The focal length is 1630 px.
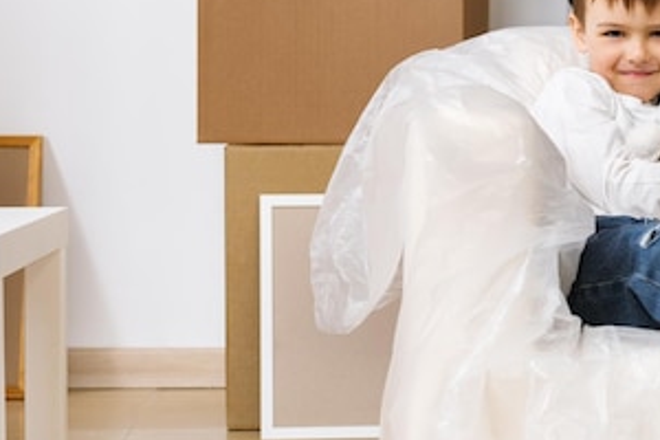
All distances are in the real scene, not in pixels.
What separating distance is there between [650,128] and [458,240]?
15.9 inches

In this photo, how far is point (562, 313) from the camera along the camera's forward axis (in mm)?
1598

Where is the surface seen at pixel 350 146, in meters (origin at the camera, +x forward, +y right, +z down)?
(2.00, 0.03, -0.09)

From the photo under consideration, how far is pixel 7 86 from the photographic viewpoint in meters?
3.02

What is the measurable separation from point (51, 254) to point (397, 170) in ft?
1.81

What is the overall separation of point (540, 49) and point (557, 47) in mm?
24

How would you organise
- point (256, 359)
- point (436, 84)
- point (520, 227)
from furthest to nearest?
point (256, 359), point (436, 84), point (520, 227)

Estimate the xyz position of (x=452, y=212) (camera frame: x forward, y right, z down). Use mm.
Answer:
(1604, 120, -8)

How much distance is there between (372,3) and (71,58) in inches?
28.8

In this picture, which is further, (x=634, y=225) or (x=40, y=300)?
(x=40, y=300)

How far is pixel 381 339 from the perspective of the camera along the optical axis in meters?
2.58

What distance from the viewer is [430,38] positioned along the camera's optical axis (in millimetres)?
2530

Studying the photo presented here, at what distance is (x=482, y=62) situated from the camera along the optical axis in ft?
6.99

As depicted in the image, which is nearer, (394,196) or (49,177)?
(394,196)

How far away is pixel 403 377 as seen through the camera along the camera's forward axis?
1601 mm

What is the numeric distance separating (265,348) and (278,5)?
54 cm

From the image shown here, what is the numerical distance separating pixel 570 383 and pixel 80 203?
1.67 metres

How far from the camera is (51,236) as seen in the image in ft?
6.58

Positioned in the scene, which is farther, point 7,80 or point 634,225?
point 7,80

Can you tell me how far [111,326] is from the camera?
3.06 metres

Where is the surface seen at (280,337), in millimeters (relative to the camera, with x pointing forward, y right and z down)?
(2594, -78, 185)

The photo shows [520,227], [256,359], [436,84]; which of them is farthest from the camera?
[256,359]

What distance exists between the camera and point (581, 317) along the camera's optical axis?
5.70 ft
